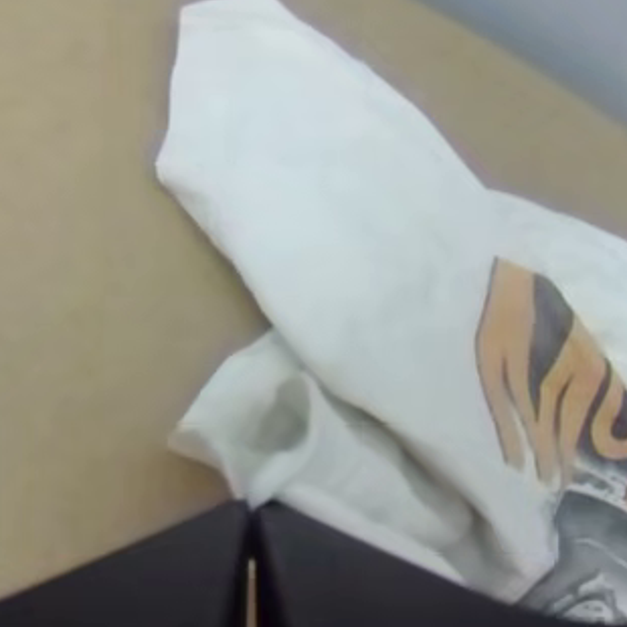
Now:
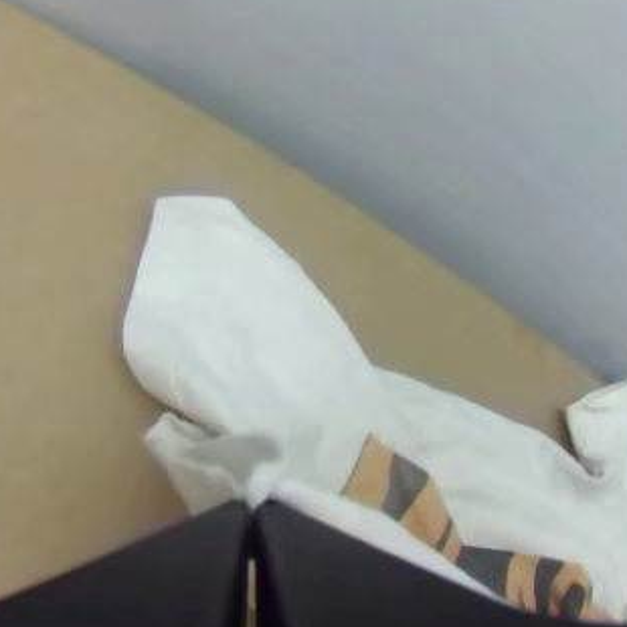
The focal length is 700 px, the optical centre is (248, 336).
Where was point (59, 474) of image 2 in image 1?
[96, 356]
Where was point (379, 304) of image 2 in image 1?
[471, 113]
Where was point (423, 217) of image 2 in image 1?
[507, 14]
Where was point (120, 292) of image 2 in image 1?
[151, 121]
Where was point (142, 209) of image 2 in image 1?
[165, 23]
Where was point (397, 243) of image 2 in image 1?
[481, 44]
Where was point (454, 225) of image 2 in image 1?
[543, 21]
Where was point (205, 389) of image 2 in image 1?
[272, 225]
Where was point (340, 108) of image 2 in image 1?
out of view
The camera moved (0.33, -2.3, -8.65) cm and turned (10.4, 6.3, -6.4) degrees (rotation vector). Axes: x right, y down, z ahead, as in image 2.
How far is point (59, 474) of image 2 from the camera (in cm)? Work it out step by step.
In image 1: (96, 356)
Lens distortion: too large to triangulate
Depth by eye ≈ 35.6 cm
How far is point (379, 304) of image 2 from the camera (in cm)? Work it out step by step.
In image 1: (471, 113)
Lens distortion: too large to triangulate
Depth by eye ≈ 50.0 cm
